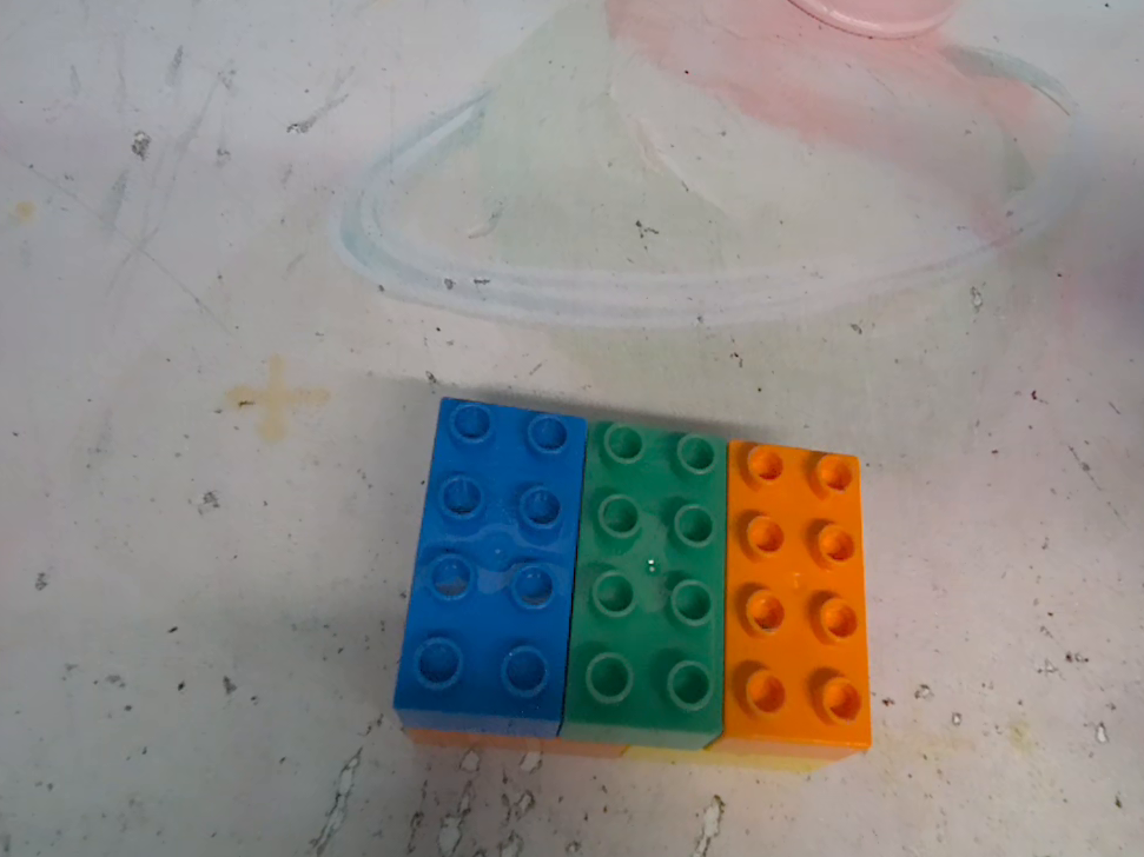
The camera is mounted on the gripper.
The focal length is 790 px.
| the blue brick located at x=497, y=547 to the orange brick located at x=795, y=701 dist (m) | 0.068 |
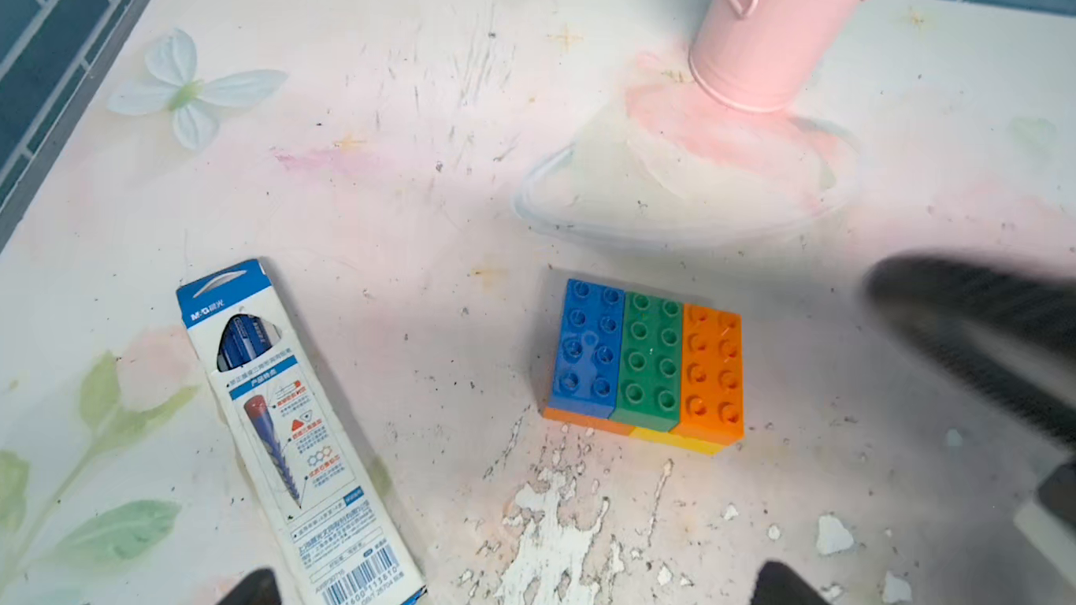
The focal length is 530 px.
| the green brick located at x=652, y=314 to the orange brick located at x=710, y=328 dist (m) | 0.031 |
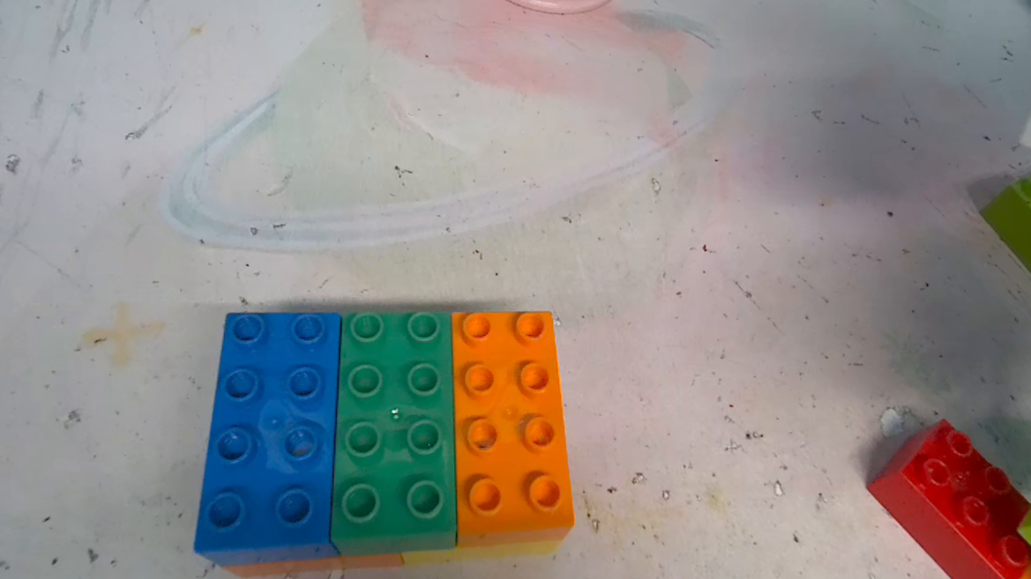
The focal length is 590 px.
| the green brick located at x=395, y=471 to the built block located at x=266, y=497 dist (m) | 0.033 |
